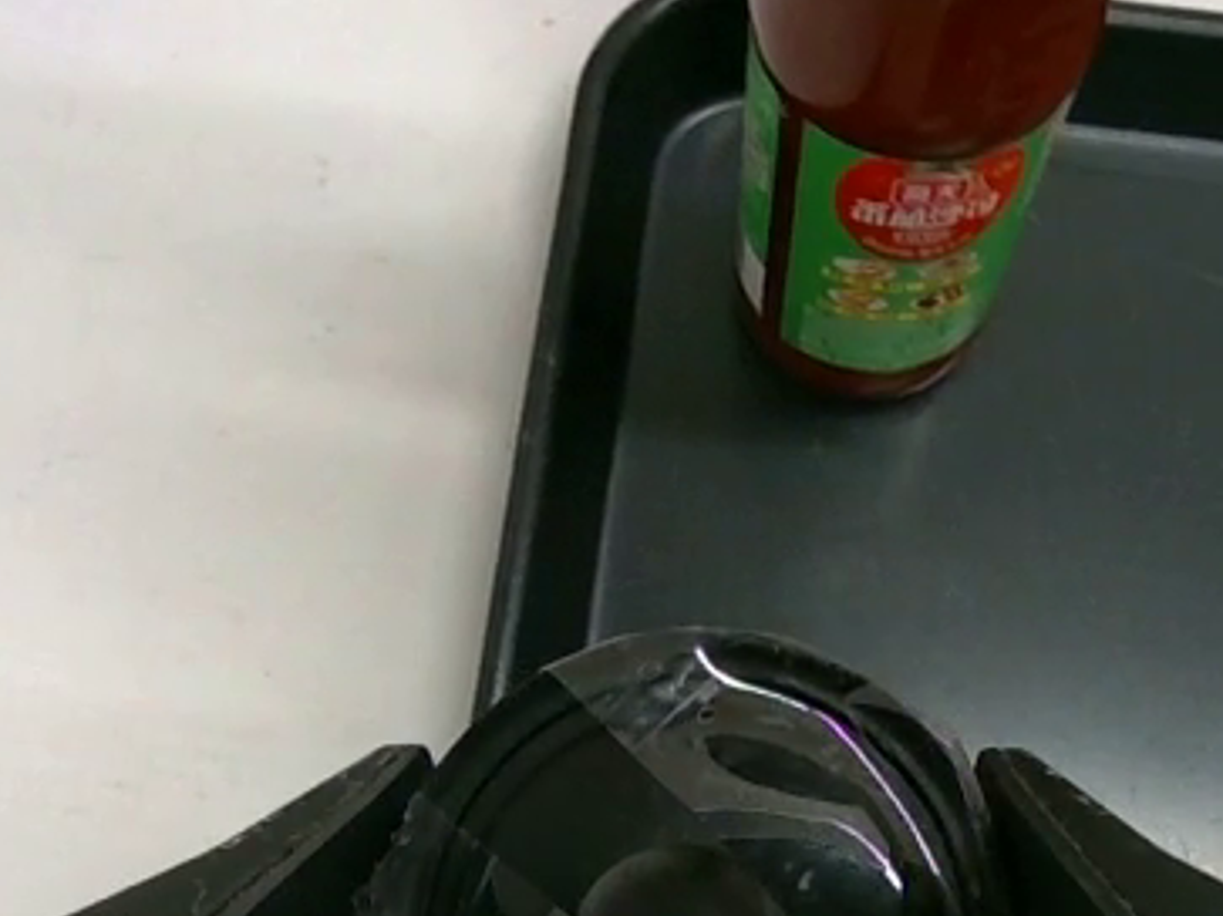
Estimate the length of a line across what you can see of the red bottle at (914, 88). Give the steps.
Actual size ~ 4.7 cm
Edges: (752, 58), (1060, 115)
Apparent size = sqrt((1060 - 752)**2 + (115 - 58)**2) = 313 px
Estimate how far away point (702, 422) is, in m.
0.271
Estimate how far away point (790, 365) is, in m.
0.266
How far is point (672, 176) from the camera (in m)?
0.286
